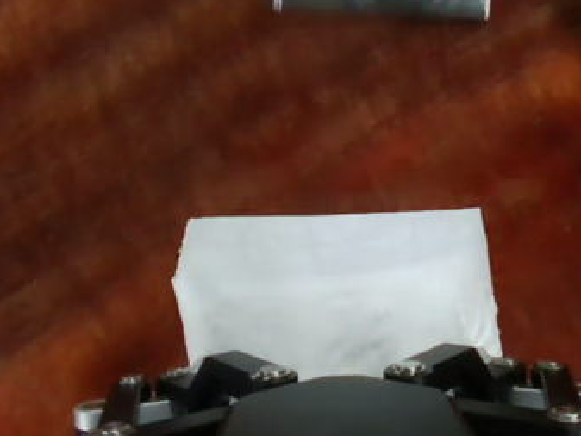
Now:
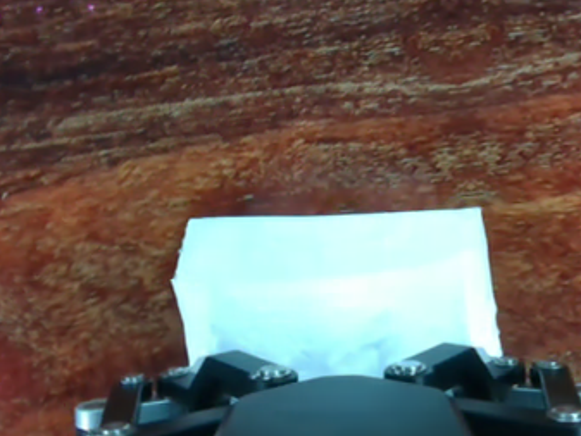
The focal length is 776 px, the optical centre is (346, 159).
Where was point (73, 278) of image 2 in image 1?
out of view
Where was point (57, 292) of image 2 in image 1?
out of view
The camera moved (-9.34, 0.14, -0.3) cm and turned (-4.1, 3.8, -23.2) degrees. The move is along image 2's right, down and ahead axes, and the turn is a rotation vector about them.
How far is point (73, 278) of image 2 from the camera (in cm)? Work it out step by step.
Match in image 1: out of view, so can't triangulate
Depth ≈ 36.8 cm
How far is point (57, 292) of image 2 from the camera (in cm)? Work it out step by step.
Match in image 1: out of view, so can't triangulate
Depth ≈ 36.8 cm
